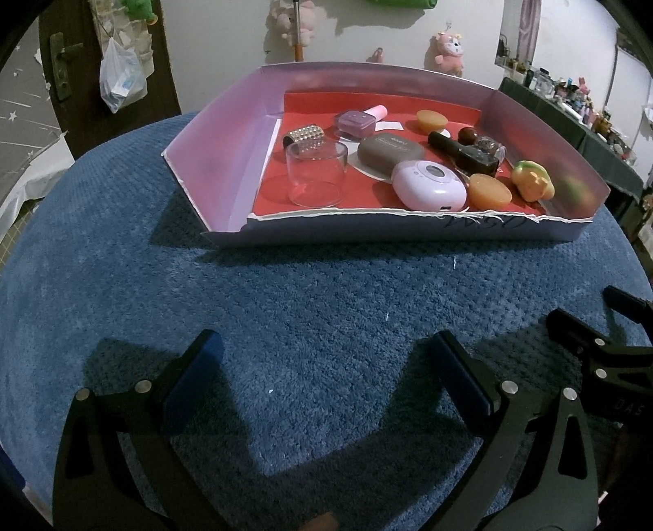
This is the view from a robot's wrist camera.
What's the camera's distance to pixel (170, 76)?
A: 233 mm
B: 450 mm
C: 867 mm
C
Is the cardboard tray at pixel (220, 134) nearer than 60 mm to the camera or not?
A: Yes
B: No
B
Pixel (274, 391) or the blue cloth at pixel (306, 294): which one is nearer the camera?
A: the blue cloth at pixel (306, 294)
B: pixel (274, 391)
B
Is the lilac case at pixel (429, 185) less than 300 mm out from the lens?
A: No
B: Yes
B
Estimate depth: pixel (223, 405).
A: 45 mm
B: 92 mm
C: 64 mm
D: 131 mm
B
